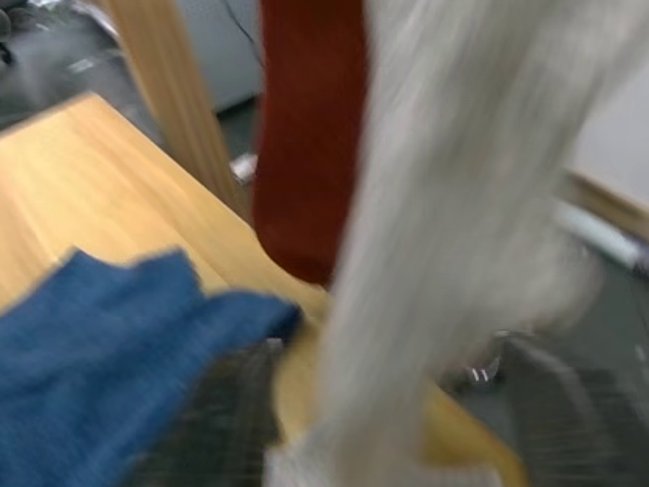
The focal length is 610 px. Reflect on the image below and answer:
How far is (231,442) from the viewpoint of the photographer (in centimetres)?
7.0

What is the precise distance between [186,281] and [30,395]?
0.302ft

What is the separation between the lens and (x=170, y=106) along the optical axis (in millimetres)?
493

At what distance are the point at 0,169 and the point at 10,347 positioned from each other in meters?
0.21

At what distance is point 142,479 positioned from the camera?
6.5 centimetres

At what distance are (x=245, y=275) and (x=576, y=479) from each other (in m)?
0.27

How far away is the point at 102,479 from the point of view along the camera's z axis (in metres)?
0.24

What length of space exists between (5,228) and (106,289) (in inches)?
5.11

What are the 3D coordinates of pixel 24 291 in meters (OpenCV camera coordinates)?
(-0.174, 0.028, 0.358)

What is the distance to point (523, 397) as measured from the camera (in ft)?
0.29

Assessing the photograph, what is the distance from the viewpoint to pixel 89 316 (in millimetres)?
319

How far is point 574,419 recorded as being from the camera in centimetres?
7.2

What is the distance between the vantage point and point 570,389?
7.6 centimetres

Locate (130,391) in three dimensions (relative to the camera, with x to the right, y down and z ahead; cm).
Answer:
(-8.8, 6.8, 27.6)

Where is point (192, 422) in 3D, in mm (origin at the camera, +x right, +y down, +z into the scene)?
(-16, 22, 73)

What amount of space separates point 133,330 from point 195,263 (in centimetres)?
5.8

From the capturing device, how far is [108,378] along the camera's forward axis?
281 mm

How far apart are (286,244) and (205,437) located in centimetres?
17.3
